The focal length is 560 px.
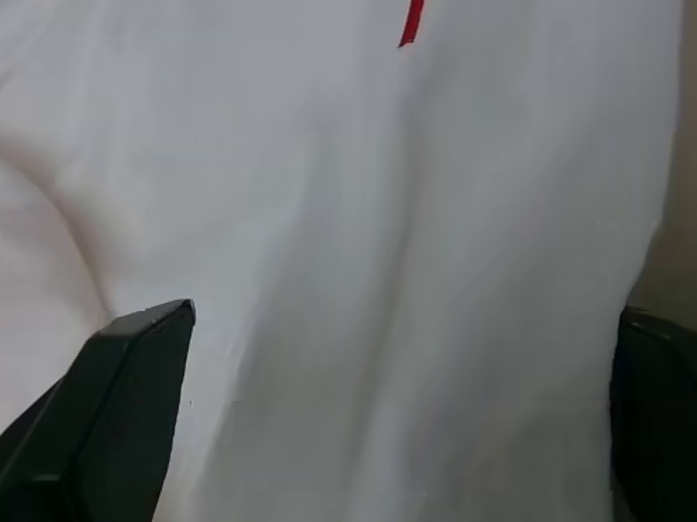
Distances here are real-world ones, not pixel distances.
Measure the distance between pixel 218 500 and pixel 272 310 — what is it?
0.129 feet

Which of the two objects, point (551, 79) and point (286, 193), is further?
point (286, 193)

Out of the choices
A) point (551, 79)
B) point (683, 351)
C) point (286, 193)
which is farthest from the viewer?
point (286, 193)

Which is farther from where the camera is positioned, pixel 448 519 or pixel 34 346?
pixel 34 346

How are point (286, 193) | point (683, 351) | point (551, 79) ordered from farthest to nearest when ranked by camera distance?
point (286, 193), point (551, 79), point (683, 351)

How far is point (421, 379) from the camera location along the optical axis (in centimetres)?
9.9

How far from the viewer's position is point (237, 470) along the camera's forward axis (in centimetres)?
10.6

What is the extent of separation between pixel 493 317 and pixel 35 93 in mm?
166

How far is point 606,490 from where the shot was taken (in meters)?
0.085

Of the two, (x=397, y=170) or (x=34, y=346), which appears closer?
(x=397, y=170)

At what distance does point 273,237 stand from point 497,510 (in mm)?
75

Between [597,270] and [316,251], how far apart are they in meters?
0.053

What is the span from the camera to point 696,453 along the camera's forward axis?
0.071m

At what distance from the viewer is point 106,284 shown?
15.1 centimetres

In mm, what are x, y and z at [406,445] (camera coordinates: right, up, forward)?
(10, -32, 96)

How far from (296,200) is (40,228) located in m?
0.078

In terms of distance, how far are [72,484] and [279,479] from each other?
0.052m

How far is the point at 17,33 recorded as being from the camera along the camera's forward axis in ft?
0.615

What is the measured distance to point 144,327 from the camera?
0.266 feet

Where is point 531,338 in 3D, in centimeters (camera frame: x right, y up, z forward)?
(3.0, -1.3, 9.2)

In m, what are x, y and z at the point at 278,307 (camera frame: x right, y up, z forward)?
(-0.015, -0.010, 0.117)

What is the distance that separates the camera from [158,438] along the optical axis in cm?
8.0

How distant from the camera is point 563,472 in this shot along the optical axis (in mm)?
85
